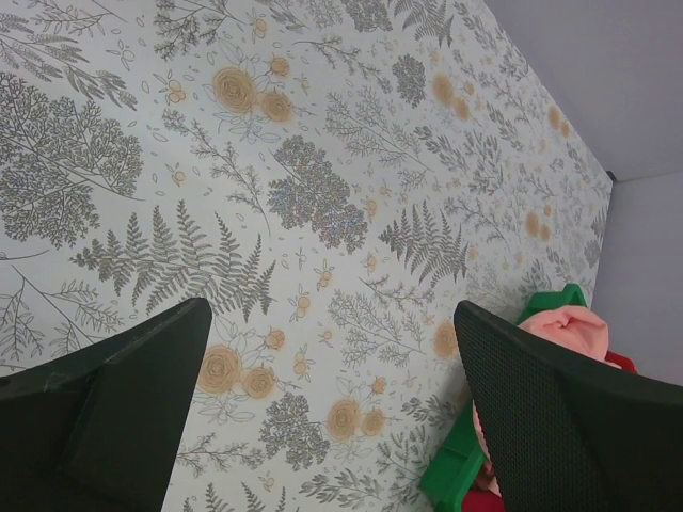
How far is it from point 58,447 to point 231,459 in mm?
311

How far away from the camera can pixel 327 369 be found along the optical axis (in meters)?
0.408

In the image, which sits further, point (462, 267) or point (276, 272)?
point (462, 267)

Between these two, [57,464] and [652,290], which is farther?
[652,290]

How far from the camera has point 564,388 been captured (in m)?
0.079

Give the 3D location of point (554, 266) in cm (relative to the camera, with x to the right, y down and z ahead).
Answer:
(36.4, 1.0, 68.5)

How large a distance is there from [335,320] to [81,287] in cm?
22.2

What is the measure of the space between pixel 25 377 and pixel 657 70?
831 millimetres

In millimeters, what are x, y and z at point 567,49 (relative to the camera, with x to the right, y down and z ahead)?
(360, -323, 635)

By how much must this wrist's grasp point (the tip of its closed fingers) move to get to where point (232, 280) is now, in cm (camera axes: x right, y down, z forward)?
(-8.4, -0.1, 20.4)

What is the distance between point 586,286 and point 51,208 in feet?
2.655

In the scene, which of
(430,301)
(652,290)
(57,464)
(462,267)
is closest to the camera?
(57,464)

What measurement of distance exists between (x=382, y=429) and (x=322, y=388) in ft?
0.318

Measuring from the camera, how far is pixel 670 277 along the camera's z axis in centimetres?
72.8

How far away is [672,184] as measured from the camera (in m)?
0.787

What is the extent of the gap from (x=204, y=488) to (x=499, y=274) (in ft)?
1.492

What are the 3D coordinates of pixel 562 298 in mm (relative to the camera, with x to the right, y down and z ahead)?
(323, 54, 584)

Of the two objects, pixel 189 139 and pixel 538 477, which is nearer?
pixel 538 477

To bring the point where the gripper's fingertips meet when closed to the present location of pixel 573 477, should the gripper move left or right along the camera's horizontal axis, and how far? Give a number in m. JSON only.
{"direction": "right", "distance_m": 0.045}

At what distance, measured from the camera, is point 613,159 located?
2.659ft

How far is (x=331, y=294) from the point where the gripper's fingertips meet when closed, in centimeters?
26.4

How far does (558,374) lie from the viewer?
82 mm

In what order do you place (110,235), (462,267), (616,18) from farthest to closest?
(616,18), (462,267), (110,235)

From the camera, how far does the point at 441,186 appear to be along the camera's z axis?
1.700 feet

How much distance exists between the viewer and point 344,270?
0.424 meters

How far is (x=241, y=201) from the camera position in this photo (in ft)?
1.180

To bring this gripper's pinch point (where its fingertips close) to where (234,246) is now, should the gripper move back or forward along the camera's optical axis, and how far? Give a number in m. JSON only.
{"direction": "forward", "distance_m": 0.205}
